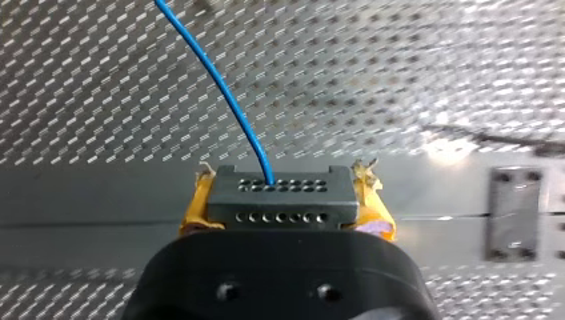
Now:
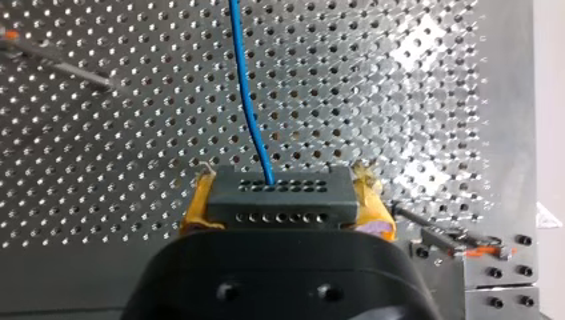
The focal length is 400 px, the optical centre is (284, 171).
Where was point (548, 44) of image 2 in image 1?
out of view
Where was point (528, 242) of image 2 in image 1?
out of view
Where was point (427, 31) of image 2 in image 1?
out of view
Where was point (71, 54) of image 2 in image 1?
out of view
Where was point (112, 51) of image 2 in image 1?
out of view
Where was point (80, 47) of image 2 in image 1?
out of view
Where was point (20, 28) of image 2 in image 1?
out of view
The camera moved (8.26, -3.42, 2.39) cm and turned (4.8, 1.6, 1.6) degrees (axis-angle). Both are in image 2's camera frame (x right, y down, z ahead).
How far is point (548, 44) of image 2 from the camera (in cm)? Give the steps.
Match in image 1: out of view, so can't triangulate
Depth by eye ≈ 40.6 cm
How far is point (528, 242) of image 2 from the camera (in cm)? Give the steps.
Match in image 1: out of view, so can't triangulate
Depth by eye ≈ 39.7 cm
